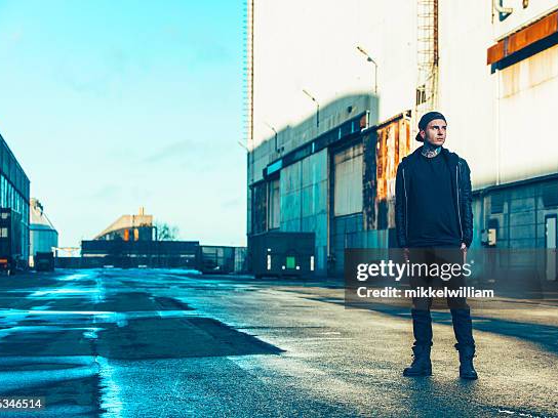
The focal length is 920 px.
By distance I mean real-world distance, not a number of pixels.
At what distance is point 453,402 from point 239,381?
1.60 meters

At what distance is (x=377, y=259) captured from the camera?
2082 inches

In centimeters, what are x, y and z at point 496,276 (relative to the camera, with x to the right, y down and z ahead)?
(964, 297, 4059)

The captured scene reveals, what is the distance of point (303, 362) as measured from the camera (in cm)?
765

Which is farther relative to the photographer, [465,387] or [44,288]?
[44,288]

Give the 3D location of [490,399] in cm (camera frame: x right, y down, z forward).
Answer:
(130, 117, 565)

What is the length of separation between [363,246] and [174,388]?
49528 millimetres

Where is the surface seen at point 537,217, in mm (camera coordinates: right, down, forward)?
(10286, 346, 36430)

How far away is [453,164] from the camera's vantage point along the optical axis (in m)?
6.73

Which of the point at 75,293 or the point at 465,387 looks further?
the point at 75,293

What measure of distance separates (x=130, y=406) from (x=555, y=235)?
106 feet

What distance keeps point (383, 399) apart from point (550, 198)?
103 feet

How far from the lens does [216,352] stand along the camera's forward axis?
8412mm

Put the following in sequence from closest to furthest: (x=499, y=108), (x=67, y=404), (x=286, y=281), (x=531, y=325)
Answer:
(x=67, y=404) → (x=531, y=325) → (x=499, y=108) → (x=286, y=281)

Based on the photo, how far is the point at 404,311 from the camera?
1535 centimetres

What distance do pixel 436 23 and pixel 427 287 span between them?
40.9 m

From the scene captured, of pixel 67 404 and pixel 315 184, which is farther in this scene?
pixel 315 184

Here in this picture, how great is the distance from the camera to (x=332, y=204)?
63747mm

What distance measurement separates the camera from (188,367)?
23.9 feet

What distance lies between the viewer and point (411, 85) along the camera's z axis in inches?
1871

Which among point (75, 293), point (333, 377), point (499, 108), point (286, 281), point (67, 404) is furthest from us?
point (286, 281)

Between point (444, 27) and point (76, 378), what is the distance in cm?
4074

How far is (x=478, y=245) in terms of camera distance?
4169 cm
